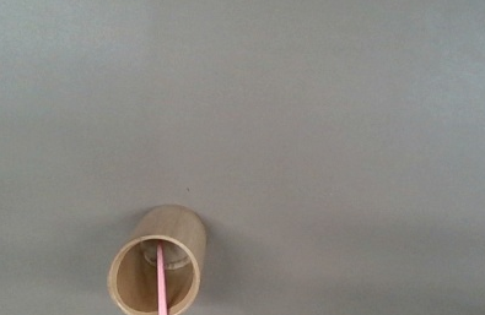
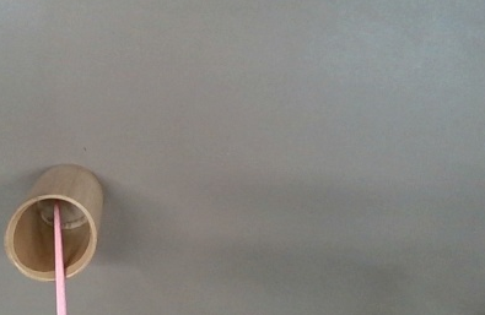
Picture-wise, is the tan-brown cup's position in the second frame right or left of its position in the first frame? left
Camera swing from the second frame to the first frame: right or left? left
